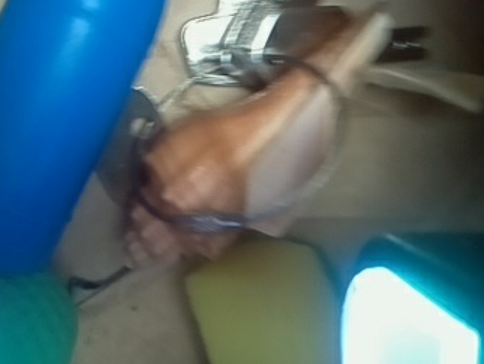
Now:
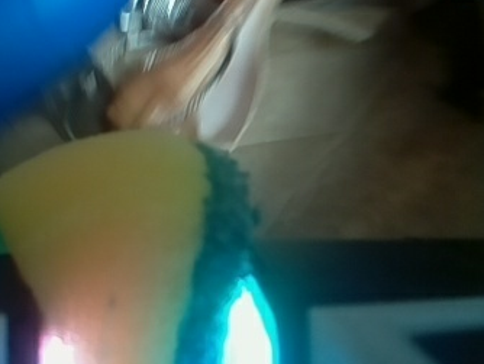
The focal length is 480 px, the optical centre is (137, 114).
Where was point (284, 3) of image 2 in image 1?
[377, 64]
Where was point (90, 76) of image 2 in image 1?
[150, 120]
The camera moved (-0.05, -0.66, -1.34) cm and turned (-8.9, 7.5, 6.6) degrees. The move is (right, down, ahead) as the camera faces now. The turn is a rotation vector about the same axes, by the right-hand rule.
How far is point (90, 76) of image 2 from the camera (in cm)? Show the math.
In image 1: (150, 120)
Lens distortion: small
With the camera's turn undone = (150, 120) rotated by (8.9, -7.5, -6.6) degrees = (83, 47)
Shift in y = 47 - 76 = -29 px
Pixels from centre = 47 - 114 = -67 px
Depth = (focal length * move down - pixels from centre * move ahead) / shift = (480 * (-0.66) - (-67) * (-1.34)) / (-29) = (-316.8 - 89.78) / (-29) = -406.58 / (-29) = 14.0 cm
